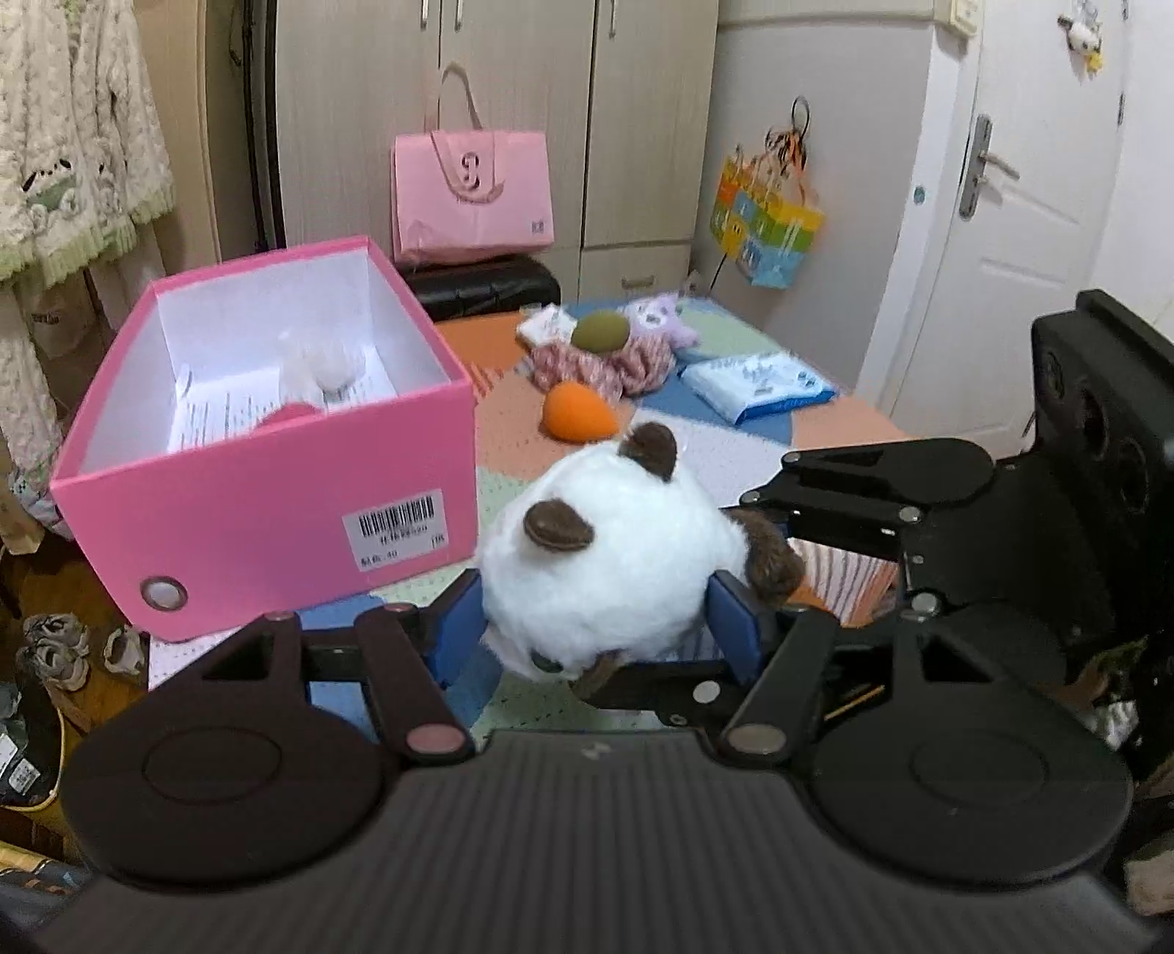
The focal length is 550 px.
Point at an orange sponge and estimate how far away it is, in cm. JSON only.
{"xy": [577, 412], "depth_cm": 36.9}
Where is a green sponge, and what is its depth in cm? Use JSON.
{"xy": [600, 331], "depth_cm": 42.0}
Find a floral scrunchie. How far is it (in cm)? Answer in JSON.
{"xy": [624, 368], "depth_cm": 42.2}
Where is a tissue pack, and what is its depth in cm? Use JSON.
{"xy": [756, 382], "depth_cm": 44.5}
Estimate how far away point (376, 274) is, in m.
0.401
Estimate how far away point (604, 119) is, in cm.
110.6
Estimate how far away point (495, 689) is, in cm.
23.0
